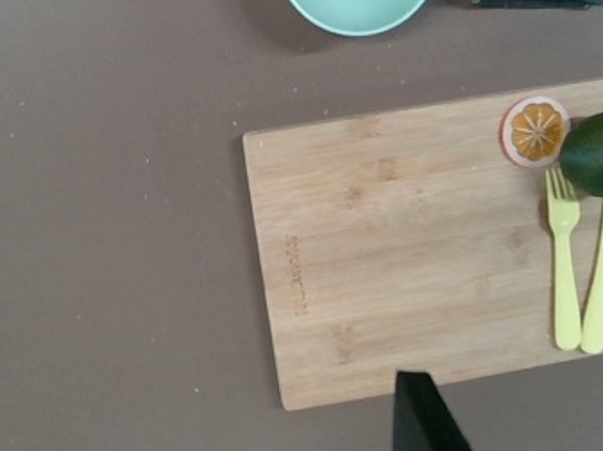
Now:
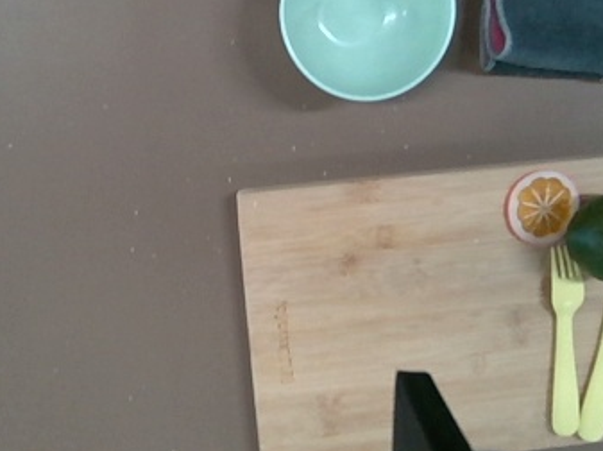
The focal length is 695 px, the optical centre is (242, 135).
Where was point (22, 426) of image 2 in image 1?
[51, 373]
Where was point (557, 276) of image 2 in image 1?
[553, 197]
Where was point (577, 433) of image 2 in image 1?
[579, 347]
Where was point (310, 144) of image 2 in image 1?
[310, 84]
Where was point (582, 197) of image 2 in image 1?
[573, 120]
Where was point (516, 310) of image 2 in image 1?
[515, 232]
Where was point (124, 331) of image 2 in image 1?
[143, 276]
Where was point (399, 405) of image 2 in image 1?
on the gripper
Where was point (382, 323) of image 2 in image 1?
[388, 252]
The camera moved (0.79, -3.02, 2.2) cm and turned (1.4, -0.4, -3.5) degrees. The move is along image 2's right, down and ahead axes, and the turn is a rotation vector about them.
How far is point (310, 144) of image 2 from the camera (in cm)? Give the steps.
In image 1: (310, 84)
Lens distortion: small
Without the rotation = (310, 84) rotated by (-1.4, 0.4, 3.5) degrees = (317, 105)
Disparity in y = 105 − 144 = -39 px
Pixels from centre = 105 − 135 = -30 px
Depth = (focal length × move down − pixels from centre × move ahead) ÷ disparity = (695 × (-3.02) − (-30) × 2.2) ÷ (-39) = (-2098.9 − (-66)) ÷ (-39) = -2032.9 ÷ (-39) = 52.1 cm
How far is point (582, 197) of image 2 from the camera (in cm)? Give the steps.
In image 1: (573, 120)
Lens distortion: small
Without the rotation = (573, 120) rotated by (-1.4, 0.4, 3.5) degrees = (579, 157)
Disparity in y = 157 − 197 = -40 px
Pixels from centre = 157 − 135 = 22 px
Depth = (focal length × move down − pixels from centre × move ahead) ÷ disparity = (695 × (-3.02) − 22 × 2.2) ÷ (-40) = (-2098.9 − 48.4) ÷ (-40) = -2147.3 ÷ (-40) = 53.7 cm
